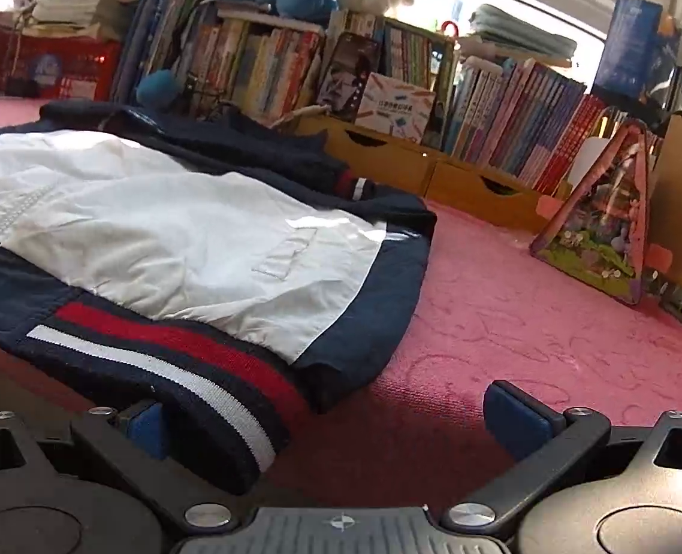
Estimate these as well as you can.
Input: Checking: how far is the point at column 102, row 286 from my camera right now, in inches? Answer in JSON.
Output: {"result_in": 7.0}
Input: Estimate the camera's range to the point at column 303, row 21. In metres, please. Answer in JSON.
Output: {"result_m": 0.727}
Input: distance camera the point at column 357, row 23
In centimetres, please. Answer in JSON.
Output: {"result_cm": 73.0}
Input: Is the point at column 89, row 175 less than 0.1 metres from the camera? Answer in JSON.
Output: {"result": false}
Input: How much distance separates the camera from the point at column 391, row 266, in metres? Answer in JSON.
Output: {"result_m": 0.303}
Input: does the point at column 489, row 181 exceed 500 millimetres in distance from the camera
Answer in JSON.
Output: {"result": true}
